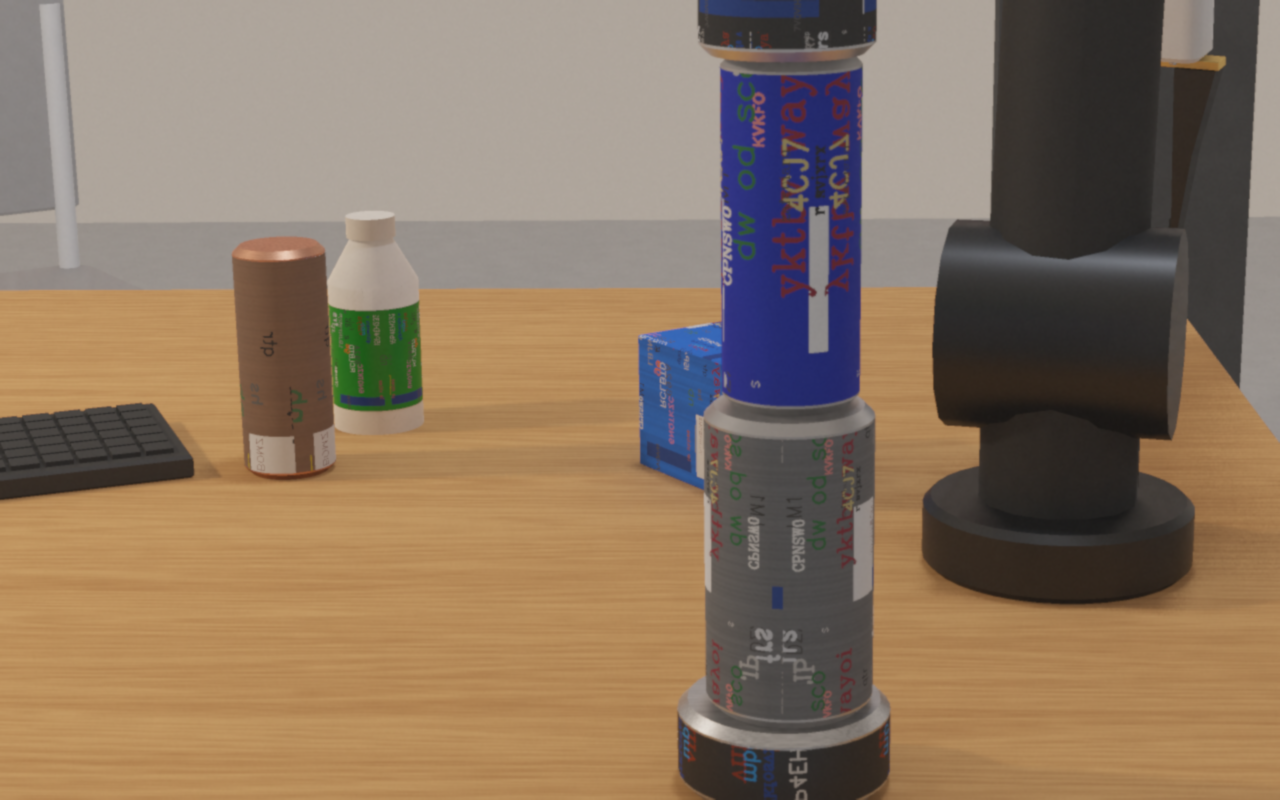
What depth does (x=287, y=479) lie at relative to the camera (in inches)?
53.84

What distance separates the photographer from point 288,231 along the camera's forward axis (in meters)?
5.960

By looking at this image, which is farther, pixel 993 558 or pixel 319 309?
pixel 319 309

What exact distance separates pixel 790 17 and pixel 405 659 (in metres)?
0.389

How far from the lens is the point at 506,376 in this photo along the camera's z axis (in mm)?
1593

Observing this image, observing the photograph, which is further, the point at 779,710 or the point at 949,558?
the point at 949,558

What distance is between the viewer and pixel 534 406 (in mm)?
1517

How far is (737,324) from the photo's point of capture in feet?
2.922

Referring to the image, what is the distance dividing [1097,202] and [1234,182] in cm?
168.7

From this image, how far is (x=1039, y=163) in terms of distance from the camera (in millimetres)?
1140

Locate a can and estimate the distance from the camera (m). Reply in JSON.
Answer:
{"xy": [789, 563], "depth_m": 0.894}

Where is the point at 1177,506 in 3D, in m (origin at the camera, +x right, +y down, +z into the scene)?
(0.267, 0.053, 1.179)

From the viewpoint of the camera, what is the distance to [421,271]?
546.1cm

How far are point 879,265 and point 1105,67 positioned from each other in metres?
4.330

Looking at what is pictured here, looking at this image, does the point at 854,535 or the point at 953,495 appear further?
the point at 953,495

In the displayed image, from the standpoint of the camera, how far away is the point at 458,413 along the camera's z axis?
4.931 feet

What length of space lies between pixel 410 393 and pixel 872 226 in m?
4.523

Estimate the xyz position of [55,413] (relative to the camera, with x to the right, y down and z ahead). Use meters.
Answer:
(-0.358, 0.008, 1.453)
